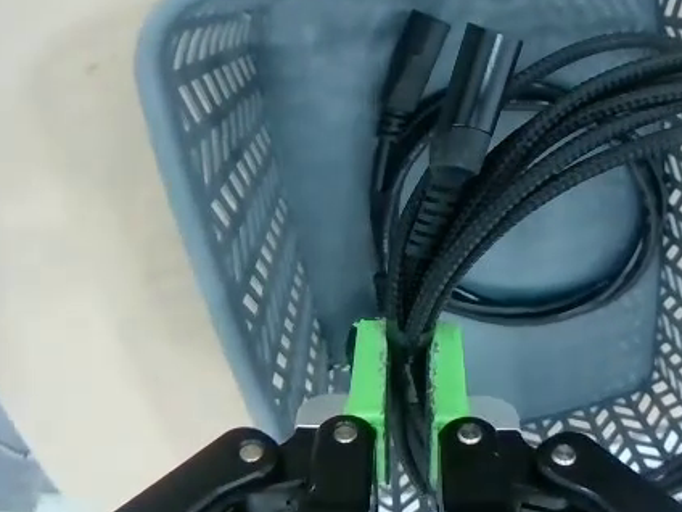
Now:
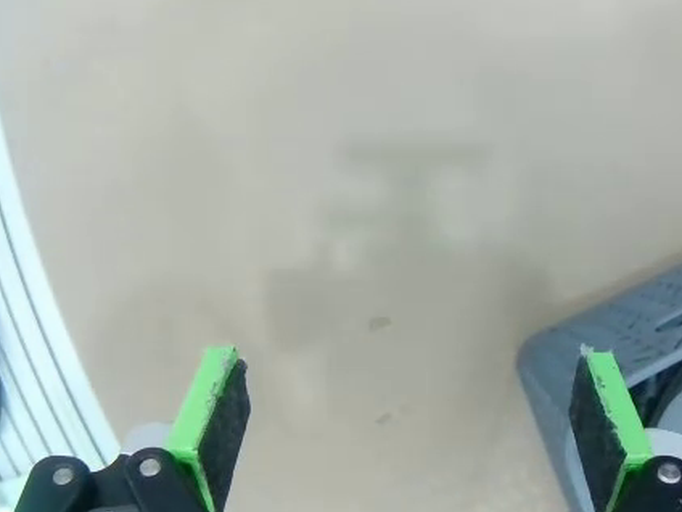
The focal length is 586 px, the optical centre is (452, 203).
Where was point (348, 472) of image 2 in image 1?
[49, 130]
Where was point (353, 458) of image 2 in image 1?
[55, 112]
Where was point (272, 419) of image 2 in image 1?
out of view
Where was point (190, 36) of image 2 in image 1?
out of view
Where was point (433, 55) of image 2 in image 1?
out of view
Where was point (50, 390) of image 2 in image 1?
out of view
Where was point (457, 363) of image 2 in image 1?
hidden
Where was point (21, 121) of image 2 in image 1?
out of view
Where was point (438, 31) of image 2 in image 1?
out of view
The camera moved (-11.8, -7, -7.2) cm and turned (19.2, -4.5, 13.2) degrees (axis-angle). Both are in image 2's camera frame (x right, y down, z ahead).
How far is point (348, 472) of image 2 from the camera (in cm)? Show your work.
In image 1: (49, 130)
Lens distortion: too large to triangulate
Depth by eye ≈ 33.0 cm
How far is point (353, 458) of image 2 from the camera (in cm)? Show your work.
In image 1: (55, 112)
Lens distortion: too large to triangulate
Depth by eye ≈ 33.0 cm
